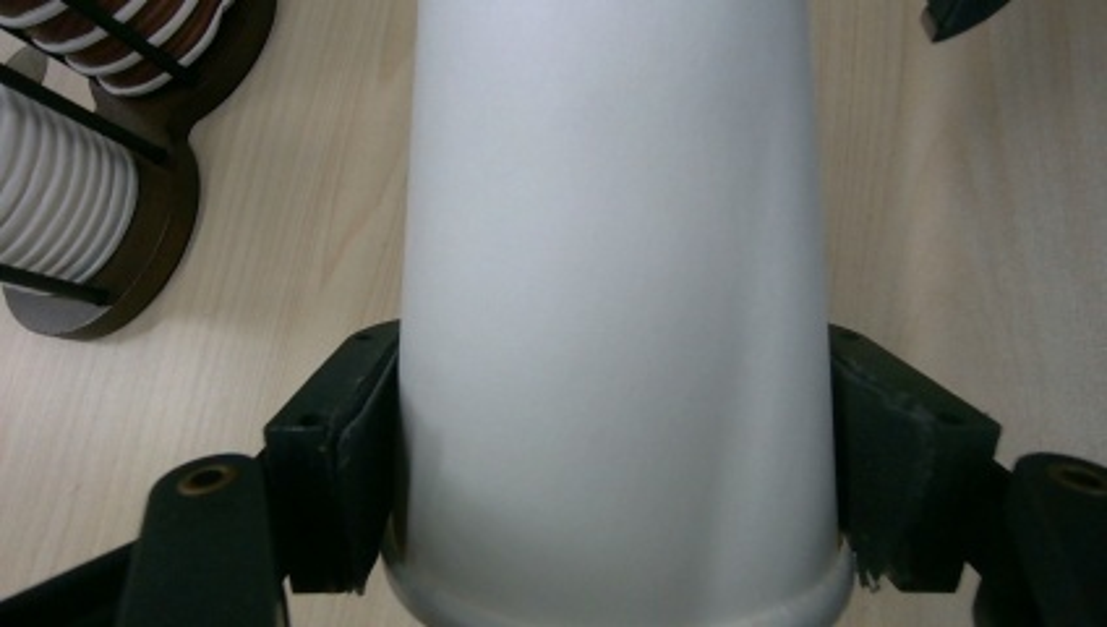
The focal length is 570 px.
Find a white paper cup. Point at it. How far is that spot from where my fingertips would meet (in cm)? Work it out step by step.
Where the fingertips would meet: pixel (602, 351), depth ~ 11.4 cm
White paper cup: pixel (614, 286), depth ~ 5.9 cm
Ahead = object depth - fingertip depth = 5.9 - 11.4 = -5.5 cm
Right of the fingertips ~ -0.3 cm
Down from the fingertips ~ -1.0 cm
Total distance = sqrt(ahead**2 + right**2 + down**2) = sqrt((-5.5)**2 + (-0.3)**2 + (-1.0)**2) = 5.6 cm
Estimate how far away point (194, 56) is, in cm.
24.4
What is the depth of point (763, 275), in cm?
6.2
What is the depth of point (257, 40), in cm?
25.5
